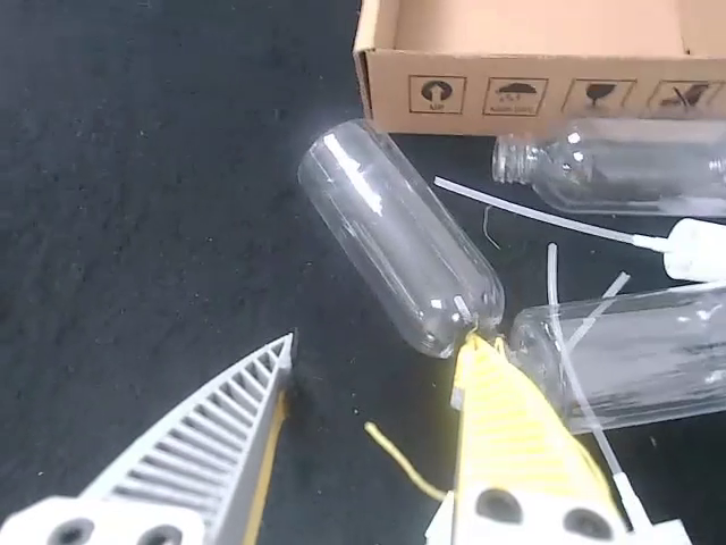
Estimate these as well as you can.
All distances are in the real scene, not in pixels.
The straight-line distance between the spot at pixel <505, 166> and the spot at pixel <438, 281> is 0.063 m.
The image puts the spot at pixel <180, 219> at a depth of 0.246 m.
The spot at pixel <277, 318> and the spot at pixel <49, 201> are 0.139 m apart.
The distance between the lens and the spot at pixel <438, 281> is 0.182 m.
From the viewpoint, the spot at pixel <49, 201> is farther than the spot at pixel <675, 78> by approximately 0.075 m.
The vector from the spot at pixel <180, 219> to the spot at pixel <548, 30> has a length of 0.208 m.
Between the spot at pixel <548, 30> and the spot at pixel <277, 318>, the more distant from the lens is the spot at pixel <548, 30>.
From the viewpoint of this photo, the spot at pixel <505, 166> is 0.210 m away.
